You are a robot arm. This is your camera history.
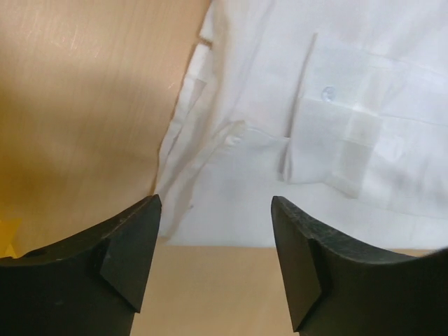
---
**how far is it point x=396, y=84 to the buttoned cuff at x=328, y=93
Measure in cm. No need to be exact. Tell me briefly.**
9 centimeters

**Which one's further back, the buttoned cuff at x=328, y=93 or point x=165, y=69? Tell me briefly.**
Looks like the buttoned cuff at x=328, y=93.

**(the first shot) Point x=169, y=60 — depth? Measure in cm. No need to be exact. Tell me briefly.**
Maybe 17 centimeters.

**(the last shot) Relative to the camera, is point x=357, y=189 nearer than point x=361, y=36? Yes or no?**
No.

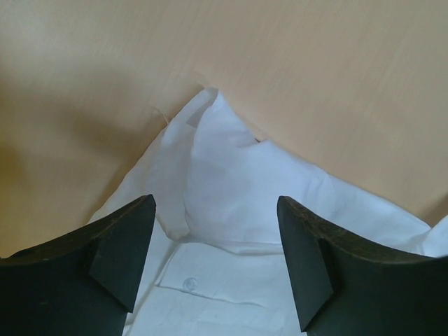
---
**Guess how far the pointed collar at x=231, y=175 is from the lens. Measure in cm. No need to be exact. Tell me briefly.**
The pointed collar at x=231, y=175 sits about 22 centimeters away.

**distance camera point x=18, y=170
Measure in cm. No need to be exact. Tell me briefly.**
Around 16 centimeters.

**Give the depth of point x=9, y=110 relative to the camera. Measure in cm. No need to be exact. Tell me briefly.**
Somewhere near 15 centimeters.

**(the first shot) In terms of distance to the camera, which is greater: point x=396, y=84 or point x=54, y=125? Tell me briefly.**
That would be point x=396, y=84.

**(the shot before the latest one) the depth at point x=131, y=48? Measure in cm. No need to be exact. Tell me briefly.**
Roughly 16 centimeters from the viewpoint.

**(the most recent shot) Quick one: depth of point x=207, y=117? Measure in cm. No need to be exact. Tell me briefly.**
The depth is 20 centimeters.

